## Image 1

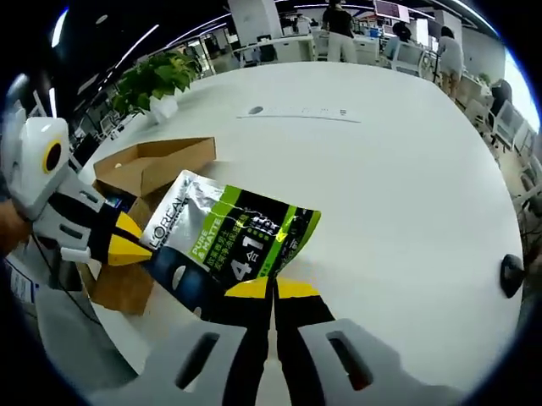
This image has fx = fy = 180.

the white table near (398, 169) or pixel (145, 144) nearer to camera The white table near (398, 169).
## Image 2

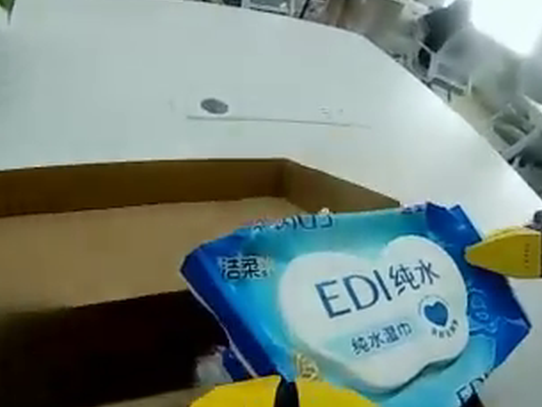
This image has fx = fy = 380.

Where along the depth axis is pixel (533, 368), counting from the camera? 329 millimeters.
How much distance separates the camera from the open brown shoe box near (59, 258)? 210 millimeters.
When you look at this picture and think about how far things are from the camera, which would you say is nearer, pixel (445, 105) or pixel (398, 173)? Pixel (398, 173).
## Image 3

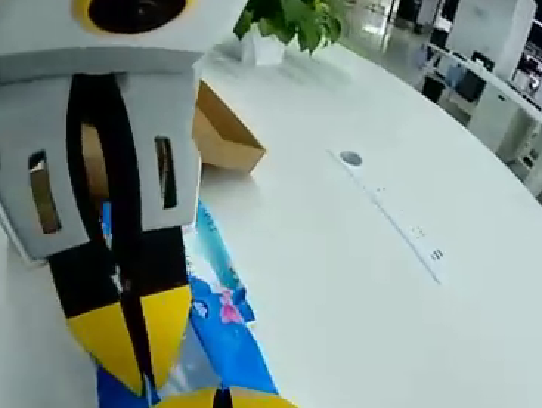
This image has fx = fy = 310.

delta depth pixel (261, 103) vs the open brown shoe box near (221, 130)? 149 millimeters.
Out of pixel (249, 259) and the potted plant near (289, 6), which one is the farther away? The potted plant near (289, 6).
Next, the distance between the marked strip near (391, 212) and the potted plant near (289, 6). 497 millimeters.
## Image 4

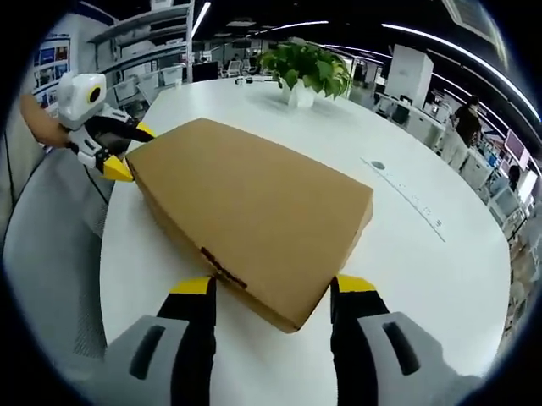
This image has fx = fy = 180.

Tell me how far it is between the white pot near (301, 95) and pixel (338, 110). 207 millimeters.
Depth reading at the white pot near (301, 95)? 620 millimeters.
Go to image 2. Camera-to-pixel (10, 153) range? 334 millimeters.
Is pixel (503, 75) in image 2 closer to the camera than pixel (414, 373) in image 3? No.
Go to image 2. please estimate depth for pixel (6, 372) 169 millimeters.
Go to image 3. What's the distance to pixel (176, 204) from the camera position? 108 millimeters.
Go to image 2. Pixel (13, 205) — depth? 257 millimeters.
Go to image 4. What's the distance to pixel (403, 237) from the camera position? 233 millimeters.
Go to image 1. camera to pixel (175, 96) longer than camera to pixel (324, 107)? Yes.
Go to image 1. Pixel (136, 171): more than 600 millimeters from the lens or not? No.
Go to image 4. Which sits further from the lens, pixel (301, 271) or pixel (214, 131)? Pixel (214, 131).
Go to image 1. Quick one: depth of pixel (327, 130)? 301 millimeters.
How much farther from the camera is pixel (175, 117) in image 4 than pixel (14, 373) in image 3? 367 millimeters.
